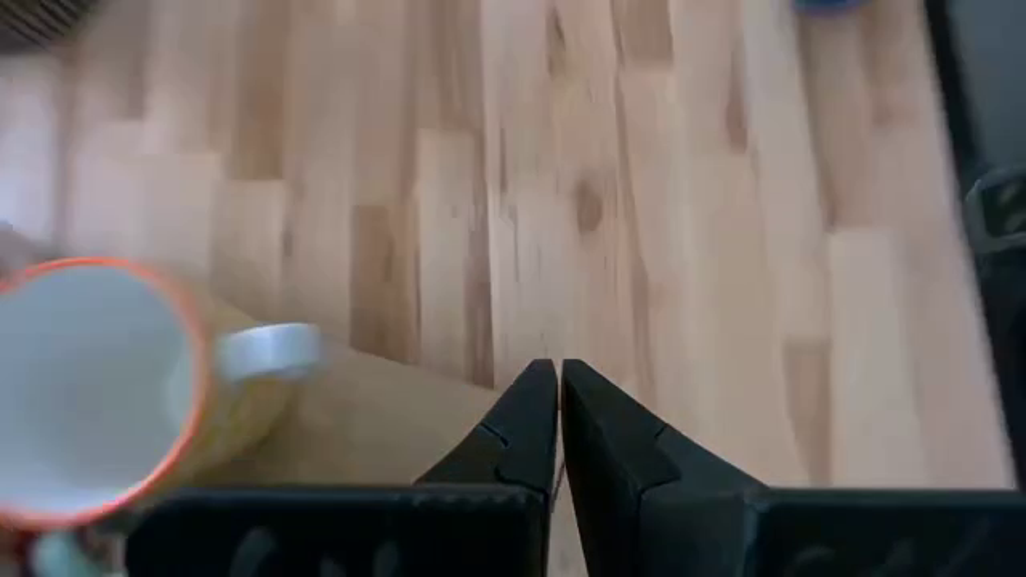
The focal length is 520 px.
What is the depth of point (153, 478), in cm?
15.9
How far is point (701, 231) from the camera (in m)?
0.339
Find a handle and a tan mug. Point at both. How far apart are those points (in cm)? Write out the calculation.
Handle: at (276, 350), depth: about 18.1 cm
Tan mug: at (145, 391), depth: about 17.4 cm
Offset in the image plane: about 4.4 cm
Depth offset = 18.1 - 17.4 = 0.7 cm
Distance = sqrt(offset in the image plane^2 + depth offset^2) = sqrt(4.4^2 + 0.7^2) = 4.5 cm
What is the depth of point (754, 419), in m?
0.319
